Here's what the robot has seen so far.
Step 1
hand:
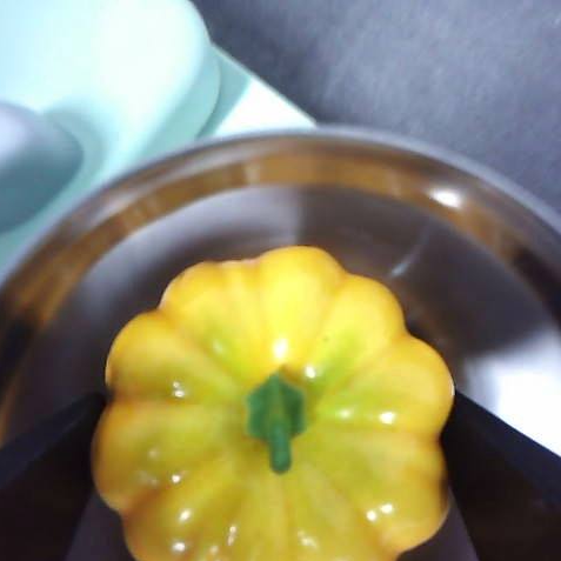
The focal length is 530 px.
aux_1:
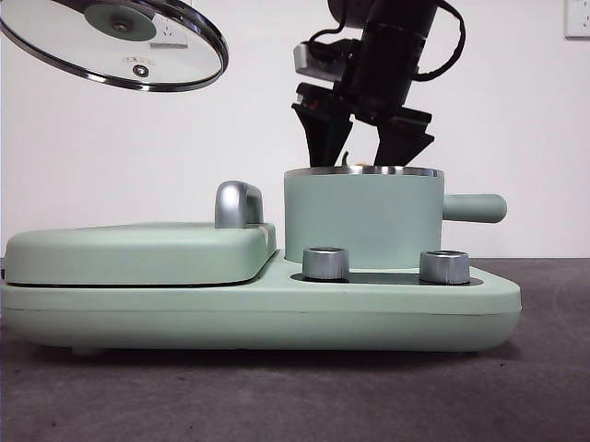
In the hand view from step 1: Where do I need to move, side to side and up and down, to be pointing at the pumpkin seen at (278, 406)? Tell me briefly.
You'd go 0.000 m to the right and 0.021 m up.
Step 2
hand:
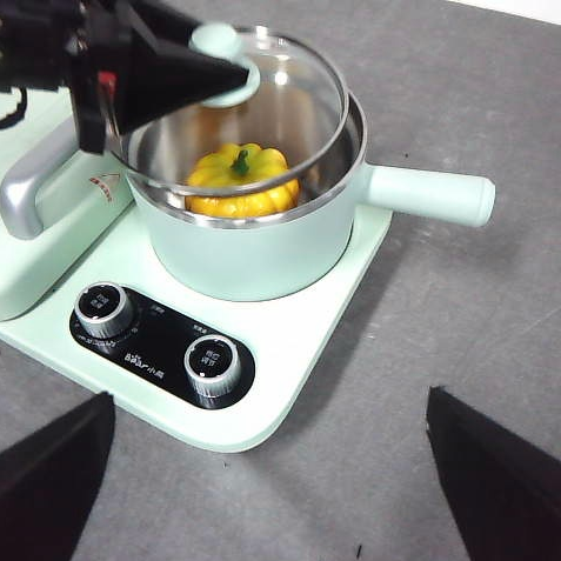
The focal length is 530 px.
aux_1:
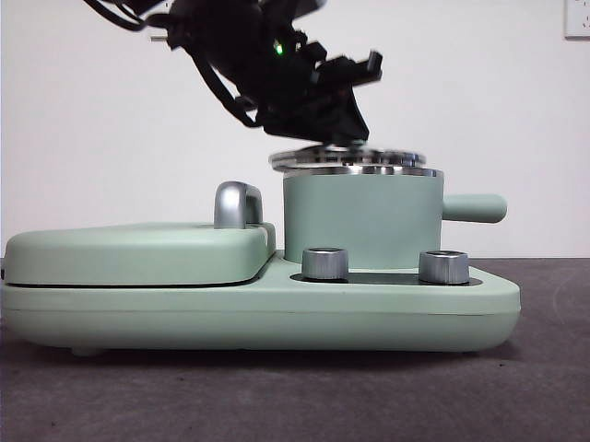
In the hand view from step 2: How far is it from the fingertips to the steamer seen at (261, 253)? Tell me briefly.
I estimate 0.202 m.
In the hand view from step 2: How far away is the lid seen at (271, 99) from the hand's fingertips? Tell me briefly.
The gap is 0.297 m.
